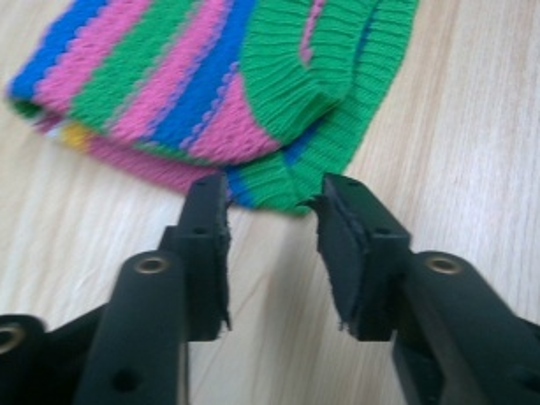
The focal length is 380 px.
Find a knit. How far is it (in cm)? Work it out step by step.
Location: (185, 88)
Endpoints: (14, 105), (377, 105)
Size in the image = 377 - 14 = 363 px
Physical size ≈ 15.2 cm
Depth = focal length * physical size / size in the image = 380 * 15.2 / 363 = 15.9 cm
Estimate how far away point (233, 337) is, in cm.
12.5
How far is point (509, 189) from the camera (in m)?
0.127
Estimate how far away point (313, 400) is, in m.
0.115
